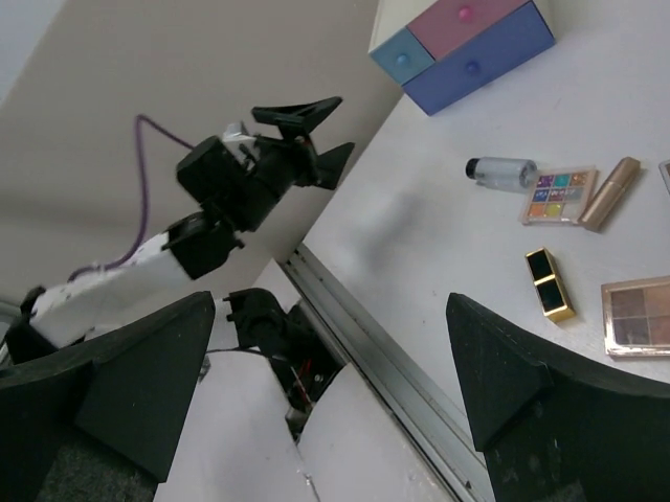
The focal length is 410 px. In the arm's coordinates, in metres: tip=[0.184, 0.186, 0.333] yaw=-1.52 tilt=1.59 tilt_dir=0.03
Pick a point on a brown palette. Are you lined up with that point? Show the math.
Brown palette: at (635, 305)
Where the gripper would land if it went straight down: (624, 465)
Error right in the picture ≈ 0.060 m
Error up in the picture ≈ 0.115 m
Picture right, in the arm's axes = (cos(yaw), sin(yaw)) = (cos(-1.52), sin(-1.52)) = (0.051, -0.999)
Picture up, in the arm's axes = (-sin(yaw), cos(yaw)) = (0.999, 0.051)
Move = error right · picture right + error up · picture up = 0.060 · (0.051, -0.999) + 0.115 · (0.999, 0.051) = (0.118, -0.054) m
New position = tip + move = (0.184, 0.186) + (0.118, -0.054) = (0.302, 0.132) m
Length of the move = √(0.118² + (-0.054)²) = 0.130 m
Lined up (within 0.02 m)? 0.130 ≥ 0.02, so no
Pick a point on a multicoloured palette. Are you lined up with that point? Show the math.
Multicoloured palette: at (559, 196)
Where the gripper would land if it went straight down: (624, 465)
Error right in the picture ≈ 0.046 m, after correcting for the viewing angle (in raw pixels, the point is left of the landing spot)
Error up in the picture ≈ 0.268 m
Picture right, in the arm's axes = (cos(yaw), sin(yaw)) = (cos(-1.52), sin(-1.52)) = (0.051, -0.999)
Picture up, in the arm's axes = (-sin(yaw), cos(yaw)) = (0.999, 0.051)
Move = error right · picture right + error up · picture up = 0.046 · (0.051, -0.999) + 0.268 · (0.999, 0.051) = (0.270, -0.032) m
New position = tip + move = (0.184, 0.186) + (0.270, -0.032) = (0.454, 0.154) m
Length of the move = √(0.270² + (-0.032)²) = 0.272 m
Lined up (within 0.02 m)? 0.272 ≥ 0.02, so no
